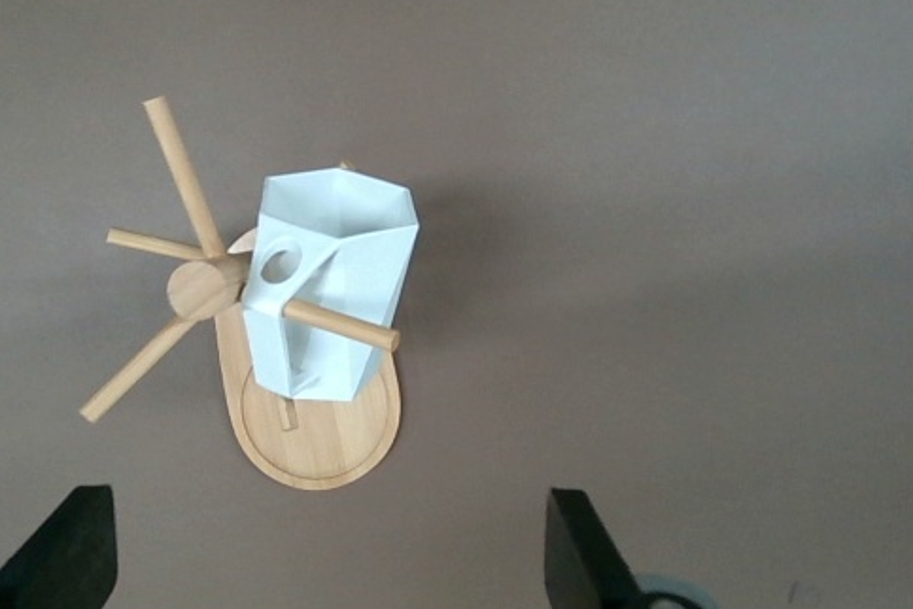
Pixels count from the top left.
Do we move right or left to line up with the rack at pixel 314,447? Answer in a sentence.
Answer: The side of the gripper that the rack at pixel 314,447 is on is the left.
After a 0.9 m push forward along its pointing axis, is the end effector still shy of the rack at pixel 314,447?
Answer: No.
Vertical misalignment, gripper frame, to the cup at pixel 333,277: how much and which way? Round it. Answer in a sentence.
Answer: Looking through the wrist camera, the vertical separation between the gripper's forward line and the cup at pixel 333,277 is 0.04 m up.
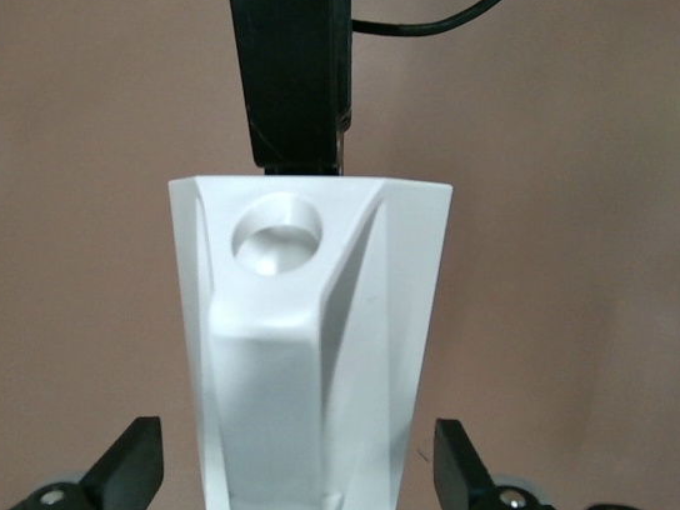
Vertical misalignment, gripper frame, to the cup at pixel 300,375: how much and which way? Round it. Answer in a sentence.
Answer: Looking through the wrist camera, the vertical separation between the gripper's forward line and the cup at pixel 300,375 is 0.05 m up.
